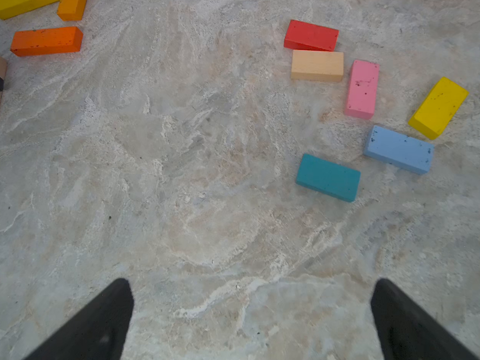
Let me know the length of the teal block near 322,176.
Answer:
~0.061 meters.
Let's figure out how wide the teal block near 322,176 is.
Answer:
~0.031 meters.
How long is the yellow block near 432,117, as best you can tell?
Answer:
~0.066 meters.
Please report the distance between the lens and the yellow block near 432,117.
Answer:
~0.273 meters.
